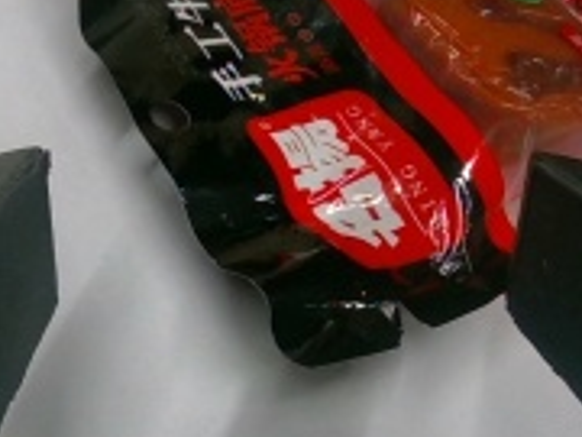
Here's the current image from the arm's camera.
Depth of the black-and-red snack packet at column 315, row 144 from the viewer? [cm] Reply in plain English.
14.2 cm, roughly.

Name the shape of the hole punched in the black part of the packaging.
Round

how far away is point column 525, row 124 from the camera in this shot
[cm] Reply in plain English.
Roughly 16.0 cm from the viewpoint.

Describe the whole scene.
A shiny black and red plastic packet with Chinese characters lies on a whitish surface, running out of the top of the frame. A clear part of it at the upper right shows reddish-orange contents. Dark gripper fingers are visible at the left and right edges.

Give me the direct distance from point column 525, row 124 to the black-and-red snack packet at column 315, row 144. [cm] Reply in plain English.
It comes to 5.0 cm.

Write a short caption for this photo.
A glossy food packet with Chinese lettering lies on a pale surface between two dark gripper fingers.

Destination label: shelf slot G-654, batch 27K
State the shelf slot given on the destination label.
G-654

Point column 354, row 309 closer than point column 324, row 105? True or false?
true

